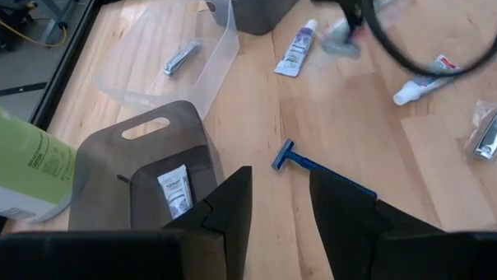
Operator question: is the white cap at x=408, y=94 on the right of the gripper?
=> Yes
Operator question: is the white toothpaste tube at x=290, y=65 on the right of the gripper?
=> Yes
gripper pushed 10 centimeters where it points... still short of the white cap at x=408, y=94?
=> Yes
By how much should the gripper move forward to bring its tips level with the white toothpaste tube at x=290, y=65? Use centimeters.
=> About 30.2 centimeters
